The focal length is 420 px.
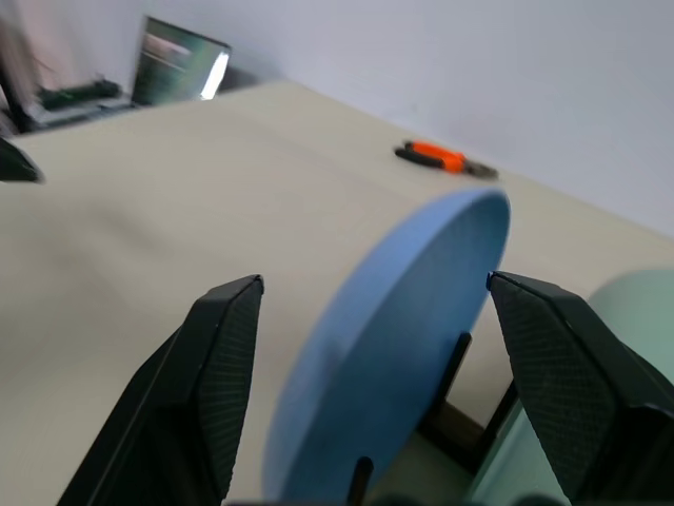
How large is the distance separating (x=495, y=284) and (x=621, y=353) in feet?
0.124

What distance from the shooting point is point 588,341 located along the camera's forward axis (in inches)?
2.68

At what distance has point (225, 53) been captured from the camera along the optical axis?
0.808 m

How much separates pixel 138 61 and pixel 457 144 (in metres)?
0.751

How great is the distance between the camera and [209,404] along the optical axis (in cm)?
6.5

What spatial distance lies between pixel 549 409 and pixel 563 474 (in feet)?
0.035

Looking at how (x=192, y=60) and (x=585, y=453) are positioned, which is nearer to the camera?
(x=585, y=453)

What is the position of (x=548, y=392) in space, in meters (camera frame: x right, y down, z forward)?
(0.040, 0.026, 0.077)

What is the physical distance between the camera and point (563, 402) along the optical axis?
2.82 inches

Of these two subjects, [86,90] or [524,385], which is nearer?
[524,385]

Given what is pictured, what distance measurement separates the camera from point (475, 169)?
57.3 centimetres

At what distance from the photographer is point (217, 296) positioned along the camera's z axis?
83 millimetres

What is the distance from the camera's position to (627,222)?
1.687ft

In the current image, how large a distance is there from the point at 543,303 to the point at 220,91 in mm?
973

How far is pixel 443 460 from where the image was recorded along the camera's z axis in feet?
0.802

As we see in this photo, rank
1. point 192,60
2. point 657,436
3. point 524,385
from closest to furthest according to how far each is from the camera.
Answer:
1. point 657,436
2. point 524,385
3. point 192,60

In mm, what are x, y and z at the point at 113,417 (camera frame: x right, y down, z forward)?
(-33, 24, 61)

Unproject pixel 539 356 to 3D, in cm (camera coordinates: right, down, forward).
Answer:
(4.0, 2.0, 8.0)

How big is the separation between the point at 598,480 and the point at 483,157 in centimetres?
60.1

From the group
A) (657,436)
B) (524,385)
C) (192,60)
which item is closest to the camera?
(657,436)

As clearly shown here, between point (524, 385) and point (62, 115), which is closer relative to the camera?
point (524, 385)

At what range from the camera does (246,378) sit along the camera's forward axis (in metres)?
0.088

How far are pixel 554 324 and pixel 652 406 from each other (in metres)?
0.019
